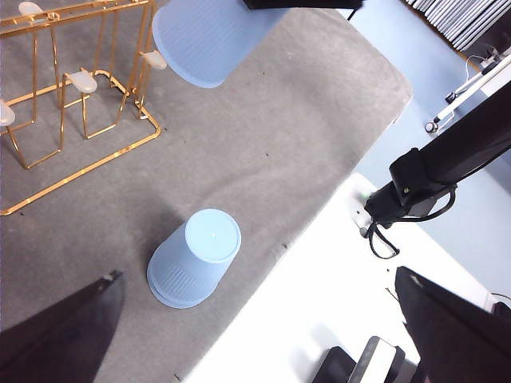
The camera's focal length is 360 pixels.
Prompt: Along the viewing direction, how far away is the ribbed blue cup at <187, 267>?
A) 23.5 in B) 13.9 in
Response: B

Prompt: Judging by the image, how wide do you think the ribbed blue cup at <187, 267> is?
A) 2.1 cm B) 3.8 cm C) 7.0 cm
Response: C

